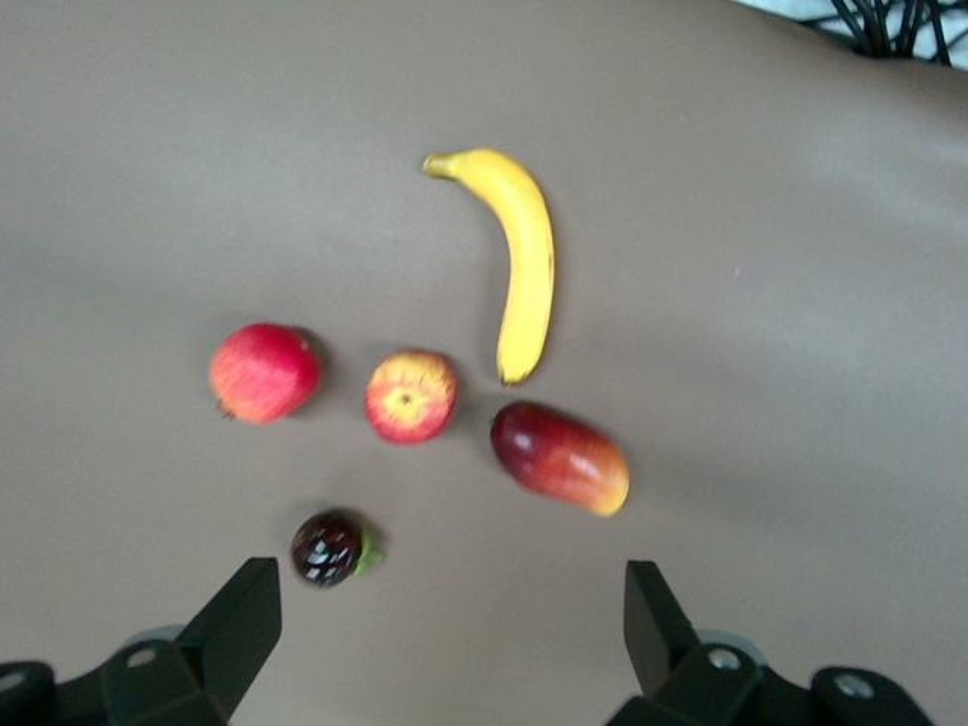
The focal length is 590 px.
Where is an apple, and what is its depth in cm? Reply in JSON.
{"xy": [412, 389], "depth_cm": 43.7}
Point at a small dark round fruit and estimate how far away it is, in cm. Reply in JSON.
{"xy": [327, 543], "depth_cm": 47.7}
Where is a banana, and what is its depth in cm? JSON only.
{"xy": [489, 173], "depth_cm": 43.8}
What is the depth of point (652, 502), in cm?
50.4
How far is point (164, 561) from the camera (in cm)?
53.4
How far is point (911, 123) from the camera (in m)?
0.447
